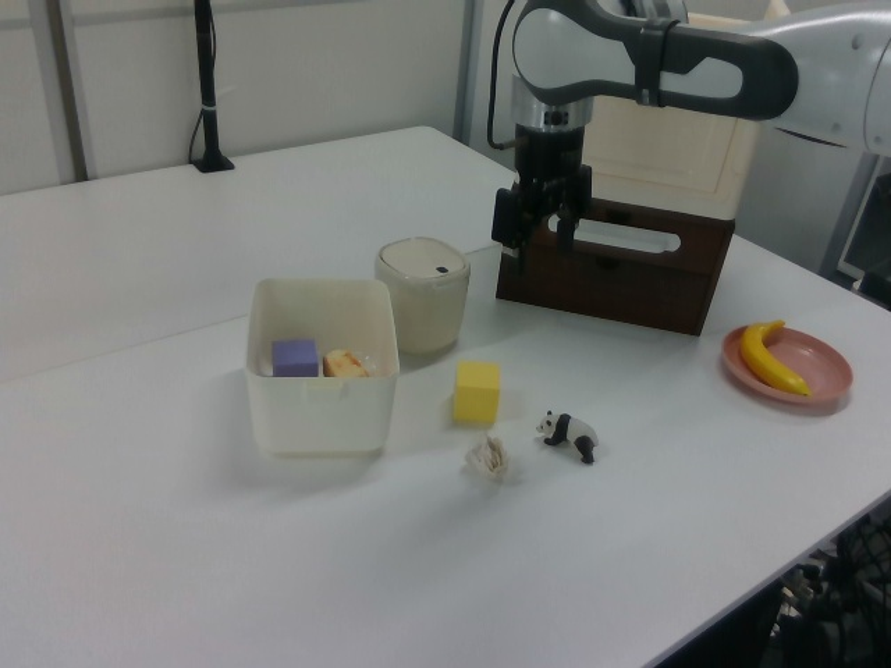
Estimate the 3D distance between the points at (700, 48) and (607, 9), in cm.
10.3
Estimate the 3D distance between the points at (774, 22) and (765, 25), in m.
0.008
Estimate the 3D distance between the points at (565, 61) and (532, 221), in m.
0.238
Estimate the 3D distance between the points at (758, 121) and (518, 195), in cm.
29.6
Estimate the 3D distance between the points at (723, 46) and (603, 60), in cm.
10.0
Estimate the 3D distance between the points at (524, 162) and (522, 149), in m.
0.013
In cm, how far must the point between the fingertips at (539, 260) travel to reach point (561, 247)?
4.4
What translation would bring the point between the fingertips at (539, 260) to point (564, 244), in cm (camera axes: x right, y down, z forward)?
3.2, -2.2, 2.1
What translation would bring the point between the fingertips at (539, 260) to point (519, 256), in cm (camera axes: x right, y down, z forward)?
-2.7, 0.0, -4.9
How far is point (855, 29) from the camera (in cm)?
61.2
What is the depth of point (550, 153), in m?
0.895
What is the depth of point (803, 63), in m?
0.620
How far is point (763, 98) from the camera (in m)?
0.635
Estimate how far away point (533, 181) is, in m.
0.917
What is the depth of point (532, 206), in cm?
93.2
